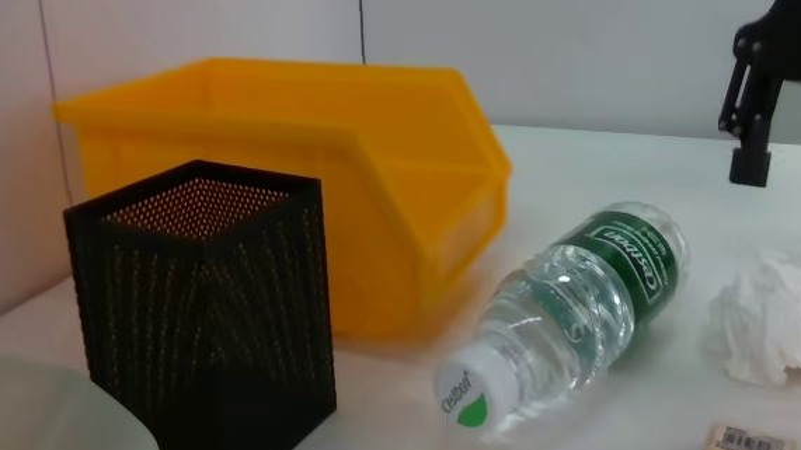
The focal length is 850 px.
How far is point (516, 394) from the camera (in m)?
0.34
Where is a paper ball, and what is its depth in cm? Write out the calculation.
Pixel: (786, 320)
Endpoints: (781, 385), (793, 265)
Span in pixels = √((793 − 781)² + (385 − 265)²) = 121 px
Physical span ≈ 5.5 cm
Distance = focal length × physical span / span in pixels = 850 × 5.5 / 121 = 38.6 cm
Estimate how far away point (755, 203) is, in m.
0.62
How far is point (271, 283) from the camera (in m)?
0.33
